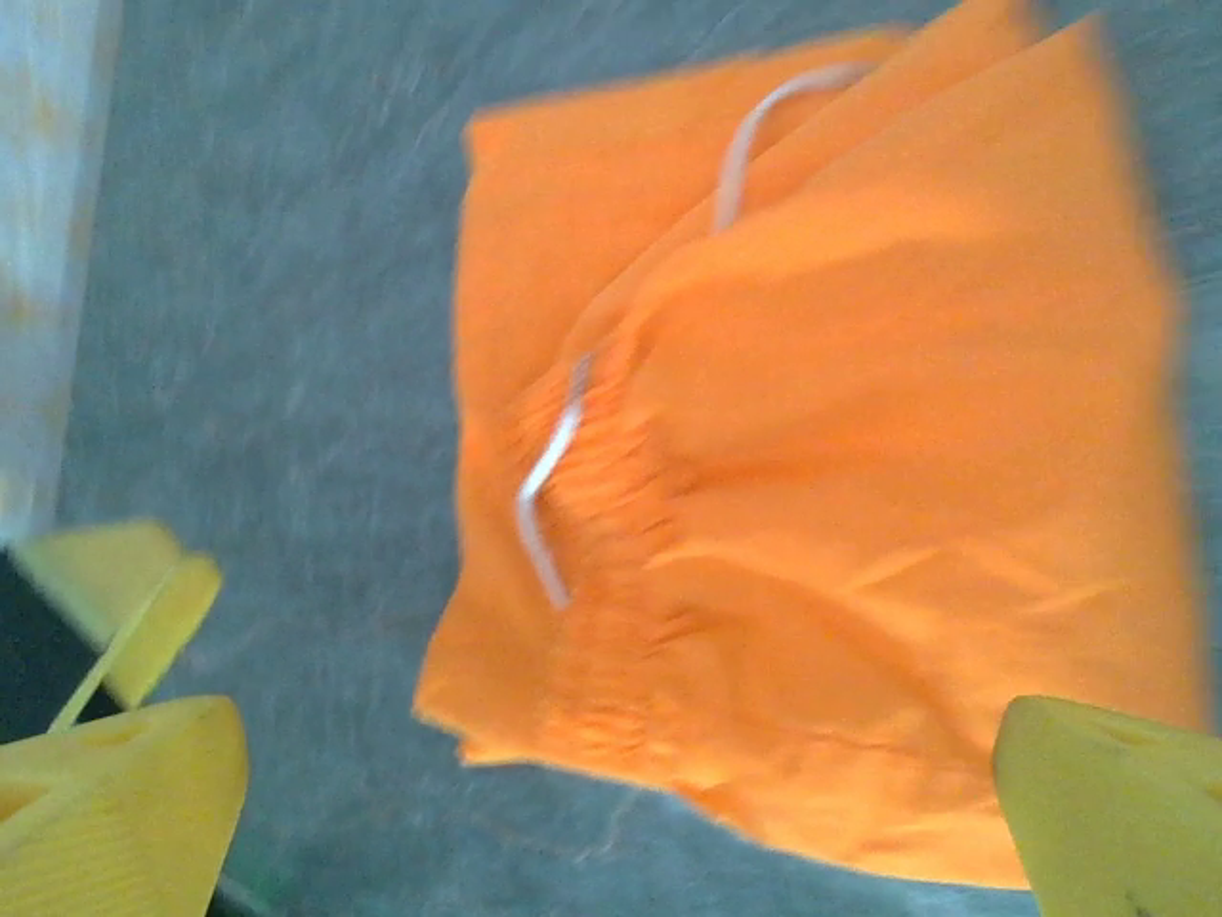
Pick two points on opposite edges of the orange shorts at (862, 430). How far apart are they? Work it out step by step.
Physical span ≈ 28.4 cm
Endpoints: (459, 392), (1179, 460)
Span in the image = √((1179 - 459)² + (460 - 392)²) = 723 px
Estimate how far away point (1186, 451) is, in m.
0.24
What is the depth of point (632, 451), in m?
0.28
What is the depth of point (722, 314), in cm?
27.4
